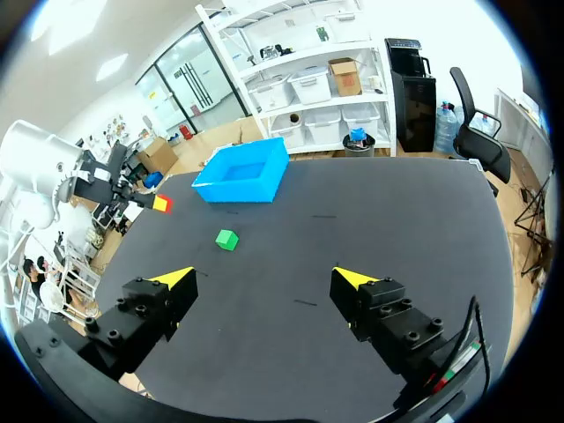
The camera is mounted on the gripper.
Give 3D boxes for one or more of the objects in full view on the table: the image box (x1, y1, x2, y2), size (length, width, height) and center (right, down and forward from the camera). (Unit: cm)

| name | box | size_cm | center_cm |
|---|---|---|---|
| green cube | [216, 229, 239, 251] | [3.7, 3.2, 2.7] | [-10.8, 6.1, 36.3] |

